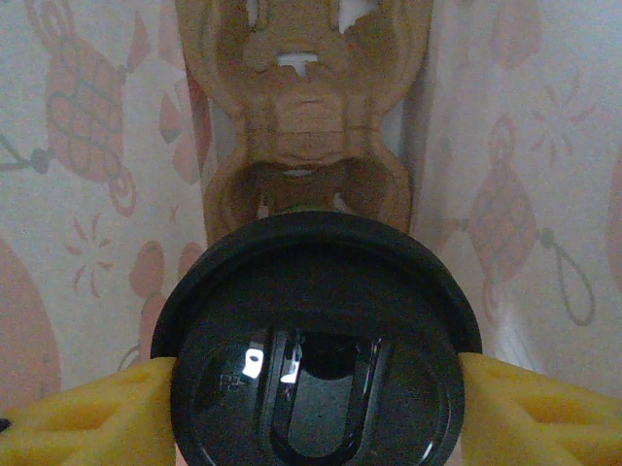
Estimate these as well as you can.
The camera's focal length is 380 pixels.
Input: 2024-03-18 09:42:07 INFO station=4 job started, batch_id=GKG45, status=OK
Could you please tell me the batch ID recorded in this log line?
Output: GKG45
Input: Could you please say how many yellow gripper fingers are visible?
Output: There are two yellow gripper fingers.
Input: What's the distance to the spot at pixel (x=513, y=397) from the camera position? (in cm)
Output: Roughly 6.9 centimeters.
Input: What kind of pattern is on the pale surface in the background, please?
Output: Pinkish printed shapes and starbursts
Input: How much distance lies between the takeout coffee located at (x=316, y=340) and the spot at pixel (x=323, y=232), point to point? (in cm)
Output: About 2.4 centimeters, straight-line.
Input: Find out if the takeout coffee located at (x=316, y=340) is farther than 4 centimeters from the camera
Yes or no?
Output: yes
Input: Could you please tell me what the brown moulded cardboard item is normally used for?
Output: Carrying drink cups
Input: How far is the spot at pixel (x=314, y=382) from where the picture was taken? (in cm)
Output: Its depth is about 7.9 centimeters.
